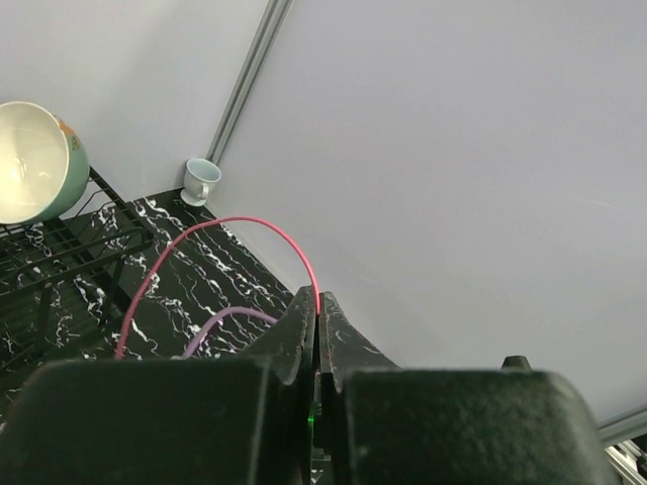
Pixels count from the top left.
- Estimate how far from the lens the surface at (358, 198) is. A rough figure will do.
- 34 in or so.
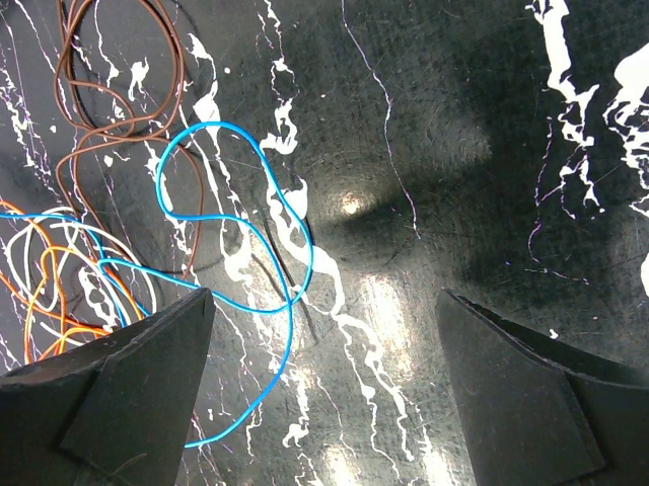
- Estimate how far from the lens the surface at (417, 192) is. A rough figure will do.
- 6 in or so.
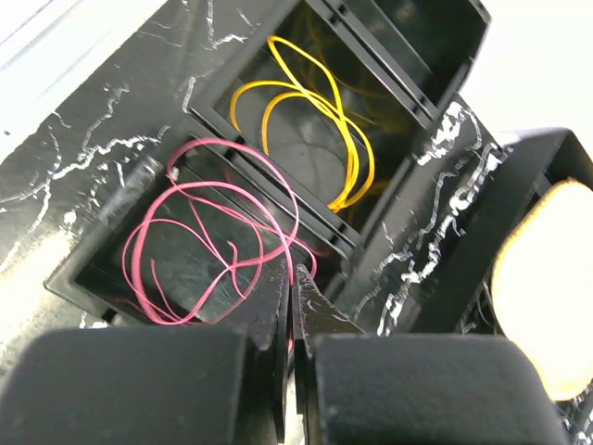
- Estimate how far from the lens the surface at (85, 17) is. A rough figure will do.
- 11 in or so.
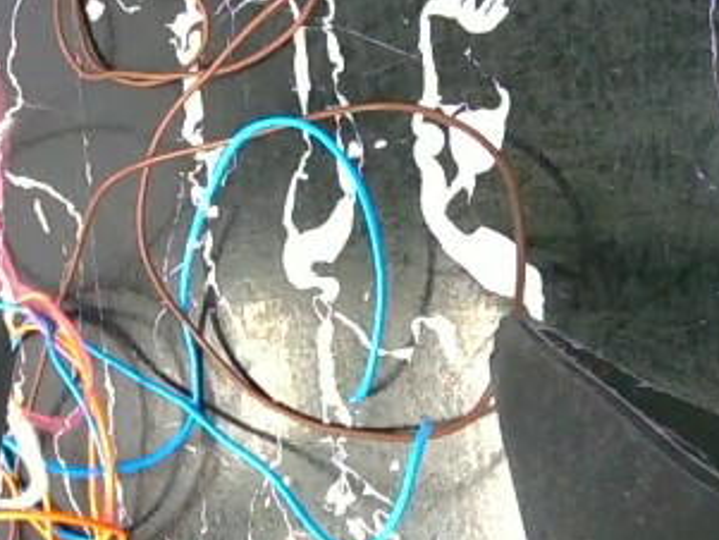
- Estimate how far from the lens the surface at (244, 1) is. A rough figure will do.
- 9 in or so.
